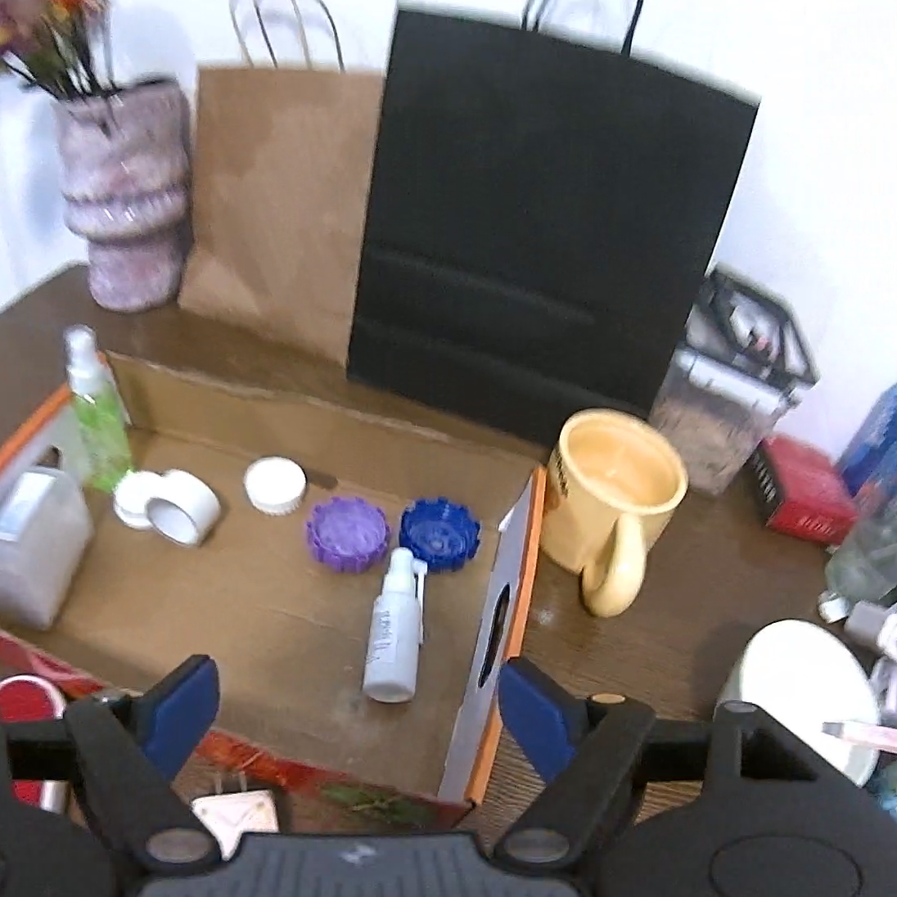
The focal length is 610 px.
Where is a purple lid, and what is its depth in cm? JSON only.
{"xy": [348, 534], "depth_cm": 39.1}
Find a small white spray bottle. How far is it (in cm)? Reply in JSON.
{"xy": [394, 629], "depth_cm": 34.1}
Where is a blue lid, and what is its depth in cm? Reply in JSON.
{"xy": [439, 535], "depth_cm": 40.0}
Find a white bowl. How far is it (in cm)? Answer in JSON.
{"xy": [802, 695], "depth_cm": 30.4}
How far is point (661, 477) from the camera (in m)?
0.392
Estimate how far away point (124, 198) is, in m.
0.492
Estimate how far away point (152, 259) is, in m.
0.568
